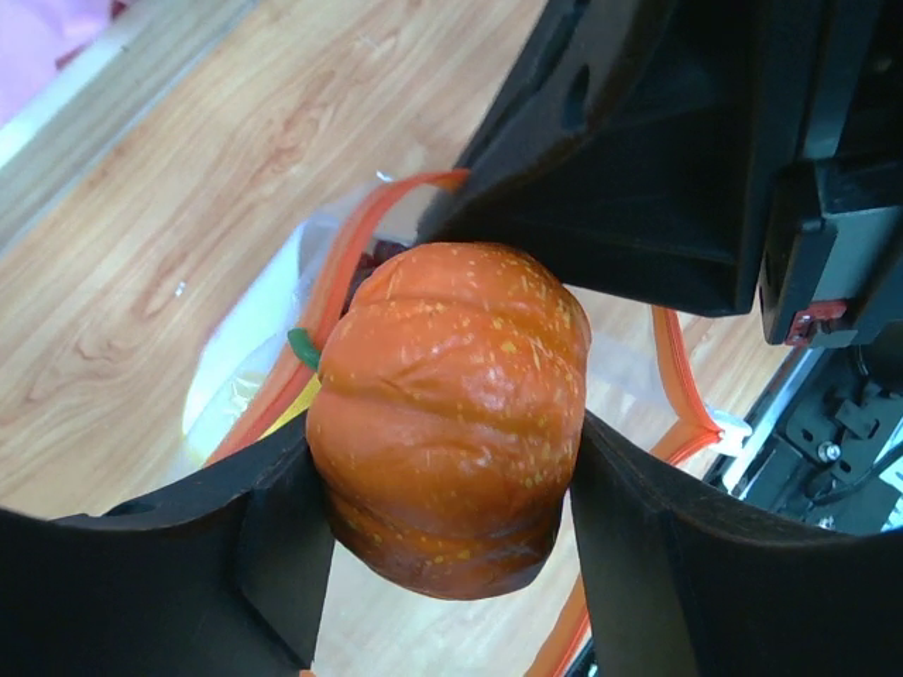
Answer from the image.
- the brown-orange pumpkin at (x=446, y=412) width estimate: 5 cm.
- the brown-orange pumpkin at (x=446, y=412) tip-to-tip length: 7 cm.
